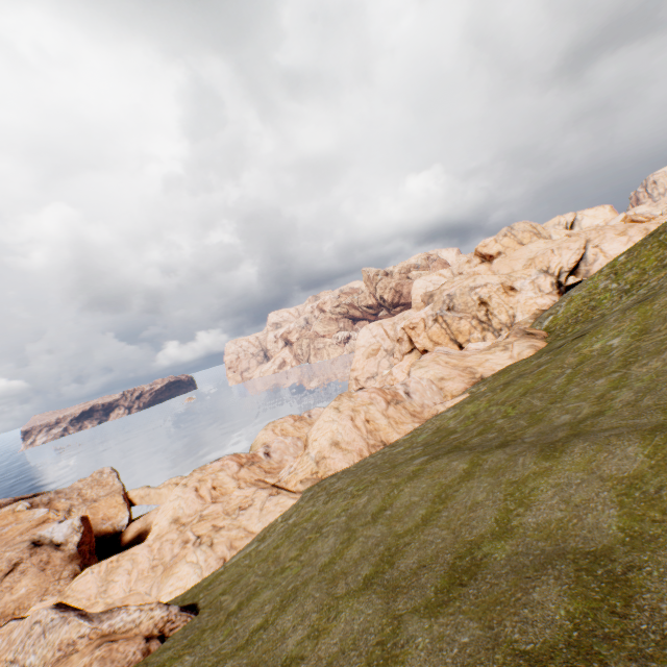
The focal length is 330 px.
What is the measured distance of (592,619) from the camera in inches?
207

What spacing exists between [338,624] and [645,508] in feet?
26.0

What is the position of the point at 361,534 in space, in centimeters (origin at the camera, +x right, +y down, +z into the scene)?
(112, 816, 1356)

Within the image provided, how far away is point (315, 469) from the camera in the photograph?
94.0 ft

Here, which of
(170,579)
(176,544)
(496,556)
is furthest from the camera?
(176,544)

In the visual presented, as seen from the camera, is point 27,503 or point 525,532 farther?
point 27,503

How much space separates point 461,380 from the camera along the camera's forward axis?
41.0 meters

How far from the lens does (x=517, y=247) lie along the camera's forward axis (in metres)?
79.4

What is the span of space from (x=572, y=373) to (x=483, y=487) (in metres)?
14.2

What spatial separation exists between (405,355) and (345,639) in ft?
230

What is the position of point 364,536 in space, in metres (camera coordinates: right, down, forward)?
(1.22, 8.05, 13.24)

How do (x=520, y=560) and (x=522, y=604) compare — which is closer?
(x=522, y=604)

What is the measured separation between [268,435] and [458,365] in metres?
31.8

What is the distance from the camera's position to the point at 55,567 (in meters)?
29.5

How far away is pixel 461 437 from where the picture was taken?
20641mm

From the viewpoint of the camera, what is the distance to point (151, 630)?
47.2 ft

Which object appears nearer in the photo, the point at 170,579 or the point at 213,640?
the point at 213,640

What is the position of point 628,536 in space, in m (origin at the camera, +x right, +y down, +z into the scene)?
(6.21, 4.26, 7.01)

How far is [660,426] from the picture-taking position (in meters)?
10.2

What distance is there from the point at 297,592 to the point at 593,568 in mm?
9625

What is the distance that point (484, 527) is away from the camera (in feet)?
31.9

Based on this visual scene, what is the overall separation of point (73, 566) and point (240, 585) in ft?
82.3

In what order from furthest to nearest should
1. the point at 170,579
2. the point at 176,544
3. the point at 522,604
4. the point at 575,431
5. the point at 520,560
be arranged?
the point at 176,544
the point at 170,579
the point at 575,431
the point at 520,560
the point at 522,604
